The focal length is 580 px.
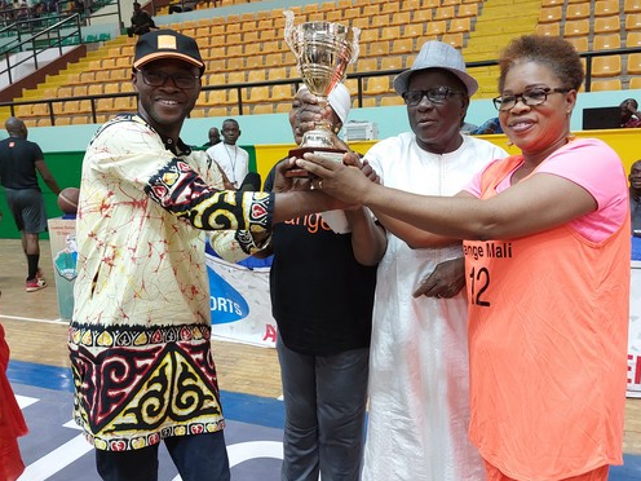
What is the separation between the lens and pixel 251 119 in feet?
26.9

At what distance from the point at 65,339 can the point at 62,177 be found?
17.8 ft

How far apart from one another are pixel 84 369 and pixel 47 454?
1.87 metres

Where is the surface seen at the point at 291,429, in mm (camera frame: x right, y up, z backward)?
(-112, -729, -2208)

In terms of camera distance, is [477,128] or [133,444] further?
[477,128]

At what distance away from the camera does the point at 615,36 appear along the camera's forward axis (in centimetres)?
765

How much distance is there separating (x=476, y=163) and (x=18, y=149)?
6.04 meters

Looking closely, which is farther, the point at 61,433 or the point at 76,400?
the point at 61,433

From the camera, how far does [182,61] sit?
1537mm

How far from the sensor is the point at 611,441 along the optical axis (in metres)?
1.33

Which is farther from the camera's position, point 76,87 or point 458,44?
point 76,87

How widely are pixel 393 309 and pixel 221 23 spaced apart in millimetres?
12109

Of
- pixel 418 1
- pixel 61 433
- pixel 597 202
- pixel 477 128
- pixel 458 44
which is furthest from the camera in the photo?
pixel 418 1

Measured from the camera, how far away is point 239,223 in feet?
4.58

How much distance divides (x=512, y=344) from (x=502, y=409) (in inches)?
6.8

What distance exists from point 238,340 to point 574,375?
12.1 ft

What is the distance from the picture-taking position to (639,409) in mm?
3413

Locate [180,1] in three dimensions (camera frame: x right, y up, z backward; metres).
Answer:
(-3.63, 6.17, -14.92)

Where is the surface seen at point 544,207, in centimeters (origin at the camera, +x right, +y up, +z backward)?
(48, 7, -123)

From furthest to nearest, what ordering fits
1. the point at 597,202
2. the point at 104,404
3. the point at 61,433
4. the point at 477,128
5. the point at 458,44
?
the point at 458,44
the point at 477,128
the point at 61,433
the point at 104,404
the point at 597,202

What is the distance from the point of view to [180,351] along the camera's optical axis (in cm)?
162

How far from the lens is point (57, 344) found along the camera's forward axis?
4.88 meters

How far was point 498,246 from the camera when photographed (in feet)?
4.59
